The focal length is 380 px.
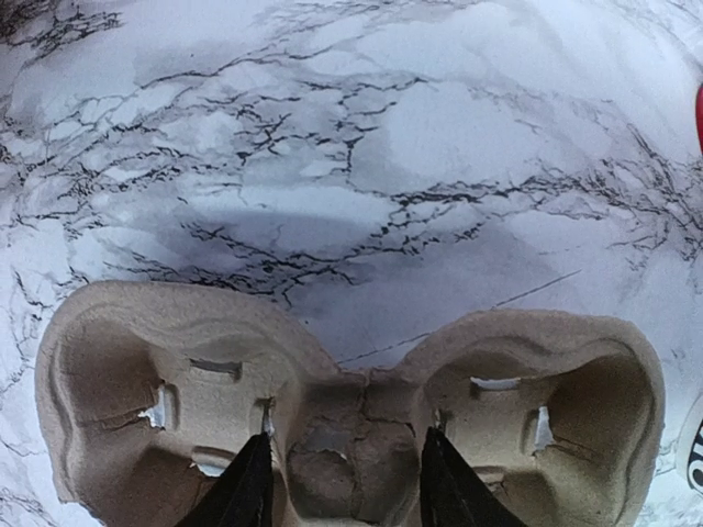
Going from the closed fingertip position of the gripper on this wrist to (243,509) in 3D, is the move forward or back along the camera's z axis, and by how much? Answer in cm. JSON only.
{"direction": "back", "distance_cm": 2.9}

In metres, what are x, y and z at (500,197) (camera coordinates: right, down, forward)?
(0.061, -0.025, 0.138)

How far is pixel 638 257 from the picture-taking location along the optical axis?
0.136 metres

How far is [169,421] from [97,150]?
119 millimetres

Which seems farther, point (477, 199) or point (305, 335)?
point (477, 199)

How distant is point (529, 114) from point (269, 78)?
10.9cm

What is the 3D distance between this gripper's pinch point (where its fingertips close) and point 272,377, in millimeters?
45

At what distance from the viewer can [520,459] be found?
0.128m

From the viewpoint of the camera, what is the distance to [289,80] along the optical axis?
5.51 inches

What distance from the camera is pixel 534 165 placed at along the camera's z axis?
13.8 centimetres

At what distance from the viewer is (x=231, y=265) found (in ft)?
0.450

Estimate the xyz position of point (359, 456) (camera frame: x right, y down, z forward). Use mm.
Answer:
(4, 48, 85)

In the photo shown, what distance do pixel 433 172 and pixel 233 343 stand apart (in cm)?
9.3

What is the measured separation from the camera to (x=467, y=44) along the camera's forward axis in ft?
0.461

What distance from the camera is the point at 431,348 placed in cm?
9.0

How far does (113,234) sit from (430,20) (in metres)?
0.164

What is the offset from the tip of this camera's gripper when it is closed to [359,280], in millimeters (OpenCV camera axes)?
(5, -45, 43)

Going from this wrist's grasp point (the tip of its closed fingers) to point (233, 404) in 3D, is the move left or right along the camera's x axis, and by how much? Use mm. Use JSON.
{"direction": "left", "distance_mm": 42}

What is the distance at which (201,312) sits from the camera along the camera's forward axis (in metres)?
0.091

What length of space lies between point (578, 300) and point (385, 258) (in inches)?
3.30

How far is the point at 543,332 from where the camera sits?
0.091 m

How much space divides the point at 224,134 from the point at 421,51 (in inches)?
3.47

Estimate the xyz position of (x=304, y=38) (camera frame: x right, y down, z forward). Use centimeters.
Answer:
(-1.6, -9.3, 14.1)

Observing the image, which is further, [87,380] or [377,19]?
[377,19]

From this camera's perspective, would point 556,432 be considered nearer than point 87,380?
No
